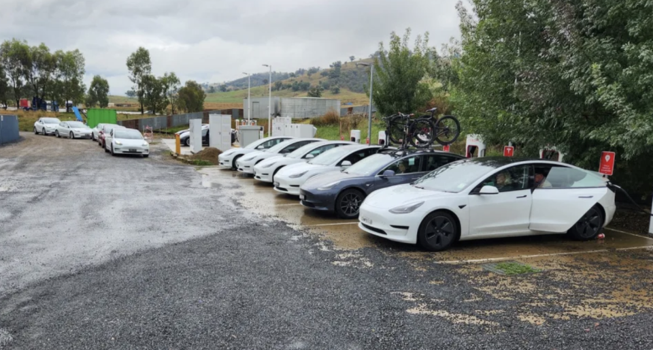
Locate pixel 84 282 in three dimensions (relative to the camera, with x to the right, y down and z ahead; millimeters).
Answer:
(-2812, 1254, 5219)

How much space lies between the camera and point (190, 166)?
2014 cm

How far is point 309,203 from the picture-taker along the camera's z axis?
31.1 ft

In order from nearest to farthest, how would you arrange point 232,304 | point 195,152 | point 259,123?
1. point 232,304
2. point 195,152
3. point 259,123

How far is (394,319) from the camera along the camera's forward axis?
4.32 metres

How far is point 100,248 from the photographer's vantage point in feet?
22.0

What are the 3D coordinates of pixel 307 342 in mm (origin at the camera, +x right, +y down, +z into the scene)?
(-165, 1425, 3830)

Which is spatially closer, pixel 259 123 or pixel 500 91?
pixel 500 91

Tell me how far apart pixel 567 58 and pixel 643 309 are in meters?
5.06

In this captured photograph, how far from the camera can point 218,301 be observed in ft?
15.4

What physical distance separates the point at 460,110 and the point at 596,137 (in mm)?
4550

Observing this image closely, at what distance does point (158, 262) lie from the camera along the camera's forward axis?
6020mm

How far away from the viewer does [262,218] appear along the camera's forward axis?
359 inches

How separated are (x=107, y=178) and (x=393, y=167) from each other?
33.0 ft

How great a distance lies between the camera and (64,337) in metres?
3.84

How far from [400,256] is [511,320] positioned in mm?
2334

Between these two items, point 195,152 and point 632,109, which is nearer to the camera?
point 632,109

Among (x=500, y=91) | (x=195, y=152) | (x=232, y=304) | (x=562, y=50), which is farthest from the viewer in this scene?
(x=195, y=152)

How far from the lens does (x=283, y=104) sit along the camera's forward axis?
52344mm

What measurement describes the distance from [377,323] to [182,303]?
79.0 inches

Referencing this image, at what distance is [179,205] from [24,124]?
41.5 metres

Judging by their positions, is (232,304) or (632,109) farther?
(632,109)

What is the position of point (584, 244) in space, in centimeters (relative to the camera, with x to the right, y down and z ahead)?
(431, 115, 750)
